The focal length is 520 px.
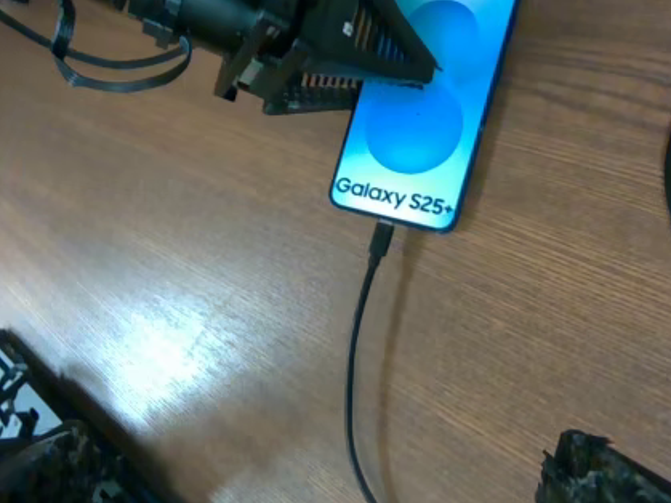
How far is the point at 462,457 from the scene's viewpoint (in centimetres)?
26.3

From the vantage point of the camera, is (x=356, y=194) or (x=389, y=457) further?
(x=356, y=194)

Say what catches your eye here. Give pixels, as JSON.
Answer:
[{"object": "cable", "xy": [351, 393]}]

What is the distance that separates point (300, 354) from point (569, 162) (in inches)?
7.41

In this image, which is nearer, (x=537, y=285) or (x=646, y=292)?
(x=646, y=292)

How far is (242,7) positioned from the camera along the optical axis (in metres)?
0.243

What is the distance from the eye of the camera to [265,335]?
0.342 m

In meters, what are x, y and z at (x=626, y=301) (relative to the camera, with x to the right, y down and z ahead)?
(0.134, 0.023, 0.240)

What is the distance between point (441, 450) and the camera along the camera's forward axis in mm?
269

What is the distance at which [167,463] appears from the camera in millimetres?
365

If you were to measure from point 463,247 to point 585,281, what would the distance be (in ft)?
0.207

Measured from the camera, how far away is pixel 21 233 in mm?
526

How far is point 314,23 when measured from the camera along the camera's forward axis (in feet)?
0.788

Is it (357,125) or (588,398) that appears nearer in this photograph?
(588,398)

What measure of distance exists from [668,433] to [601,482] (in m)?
0.181

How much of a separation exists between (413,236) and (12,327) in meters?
0.422

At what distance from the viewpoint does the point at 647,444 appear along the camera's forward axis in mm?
225

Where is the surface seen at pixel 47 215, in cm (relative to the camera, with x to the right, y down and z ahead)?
(-28.4, -3.5, 50.6)
